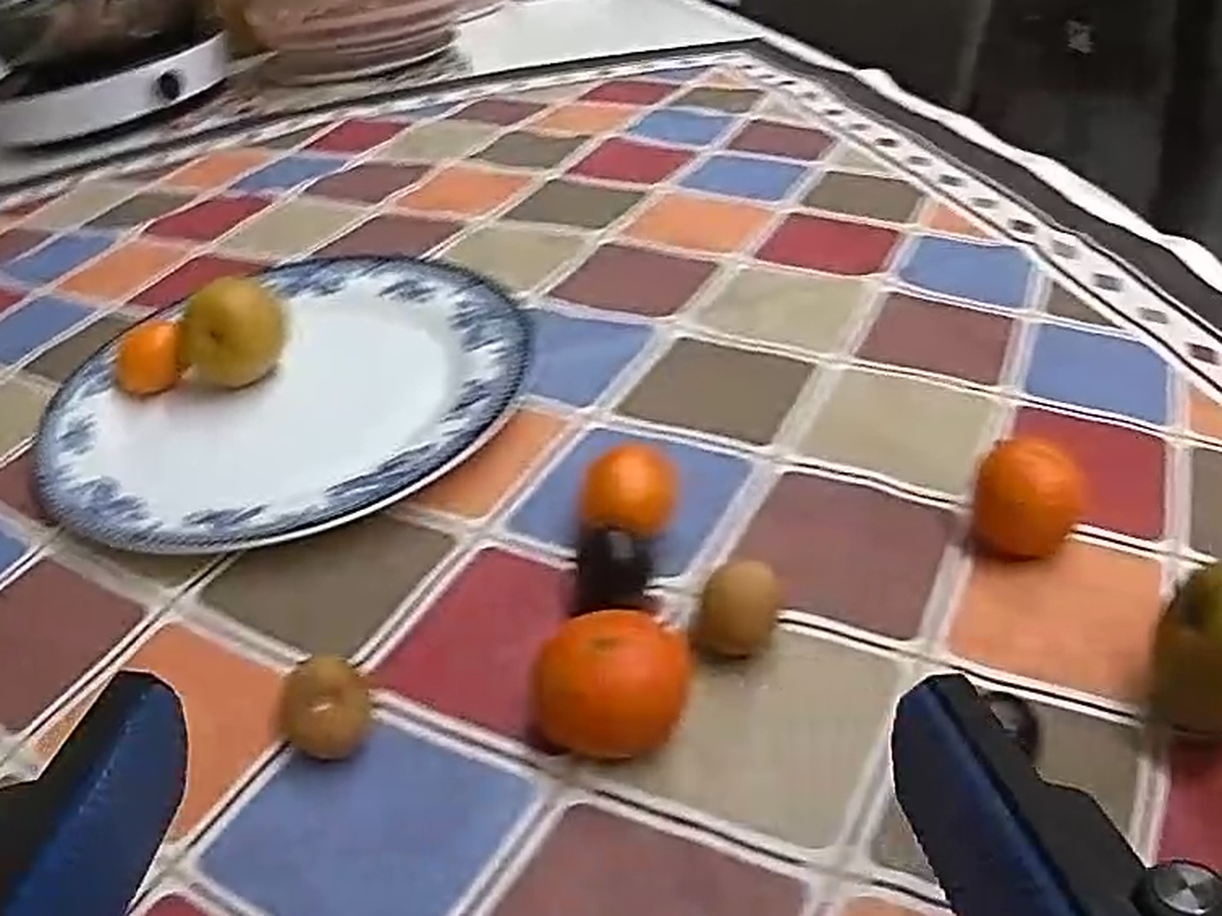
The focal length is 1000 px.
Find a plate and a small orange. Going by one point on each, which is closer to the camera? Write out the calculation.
Plate: pixel (402, 364), depth ≈ 42.8 cm
Small orange: pixel (617, 672), depth ≈ 24.2 cm
Depths: 24.2 < 42.8
Closer: small orange
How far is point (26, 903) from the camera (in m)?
0.071
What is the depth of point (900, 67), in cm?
79.6
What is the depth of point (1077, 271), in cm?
45.6
